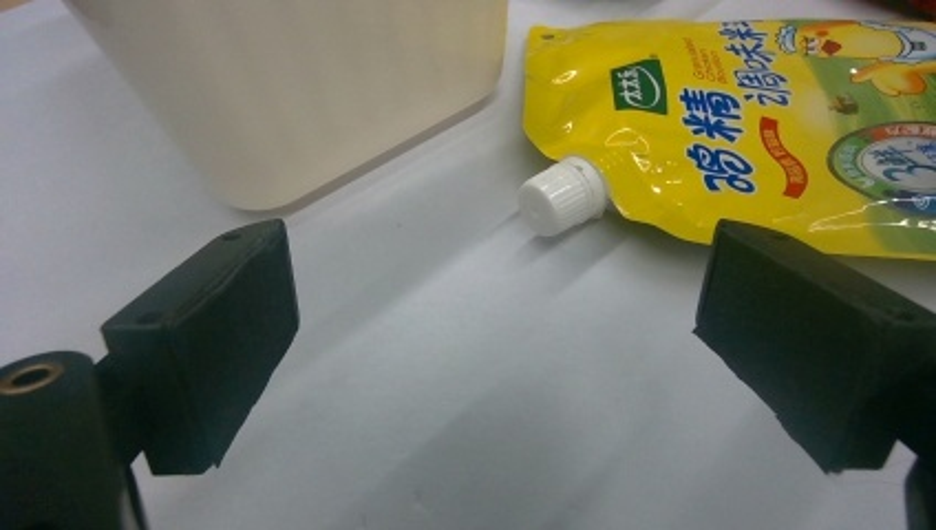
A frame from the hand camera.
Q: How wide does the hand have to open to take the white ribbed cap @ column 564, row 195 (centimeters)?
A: approx. 1.9 centimeters
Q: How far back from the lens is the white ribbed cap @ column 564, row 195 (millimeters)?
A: approx. 148 millimeters
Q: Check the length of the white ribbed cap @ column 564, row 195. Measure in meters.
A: approx. 0.027 meters
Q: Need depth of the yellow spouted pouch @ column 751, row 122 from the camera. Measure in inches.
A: approx. 6.8 inches
